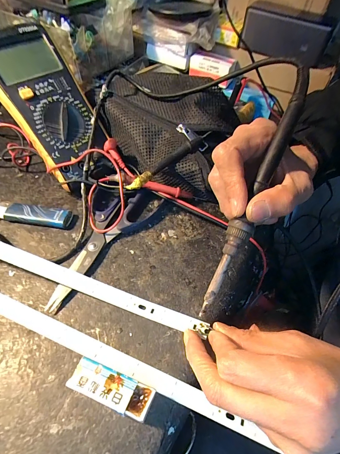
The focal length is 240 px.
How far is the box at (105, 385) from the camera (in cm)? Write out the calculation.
Opposite edges: (74, 370), (149, 407)
Real span: about 6.2 cm
Span in pixels = sqrt((149 - 74)^2 + (407 - 370)^2) = 84 px
Distance from the camera = focal length * real span / span in pixels = 240 * 6.2 / 84 = 17.7 cm
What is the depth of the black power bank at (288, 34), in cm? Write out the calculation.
Opposite edges: (244, 20), (329, 42)
Real span: about 13.1 cm
Span in pixels = sqrt((329 - 244)^2 + (42 - 20)^2) = 88 px
Distance from the camera = focal length * real span / span in pixels = 240 * 13.1 / 88 = 35.7 cm
